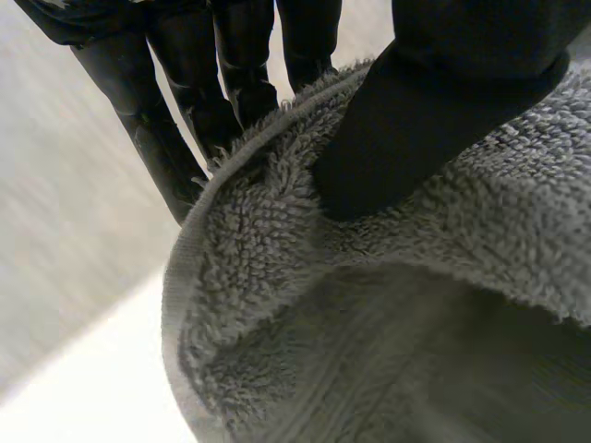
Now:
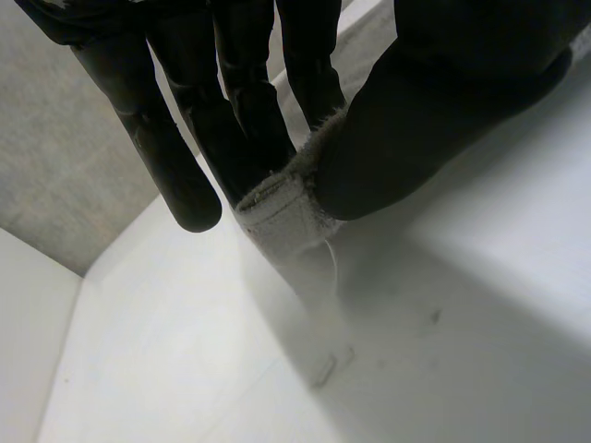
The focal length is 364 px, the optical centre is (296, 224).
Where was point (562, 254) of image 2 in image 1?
out of view
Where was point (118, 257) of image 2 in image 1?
out of view
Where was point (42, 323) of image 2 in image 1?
out of view
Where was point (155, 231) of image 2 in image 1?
[25, 400]
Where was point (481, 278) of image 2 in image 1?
out of view
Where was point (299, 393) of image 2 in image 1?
out of view
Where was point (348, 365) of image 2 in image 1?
out of view
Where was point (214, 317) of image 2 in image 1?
out of view
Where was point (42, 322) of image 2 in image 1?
out of view
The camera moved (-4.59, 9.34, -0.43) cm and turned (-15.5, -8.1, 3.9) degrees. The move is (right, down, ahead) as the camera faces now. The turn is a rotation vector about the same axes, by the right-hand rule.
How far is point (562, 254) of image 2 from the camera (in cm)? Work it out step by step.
Match in image 1: out of view, so can't triangulate
Depth by eye ≈ 13.6 cm
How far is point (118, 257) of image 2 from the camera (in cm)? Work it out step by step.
Match in image 1: out of view, so can't triangulate
Depth by eye ≈ 56.4 cm
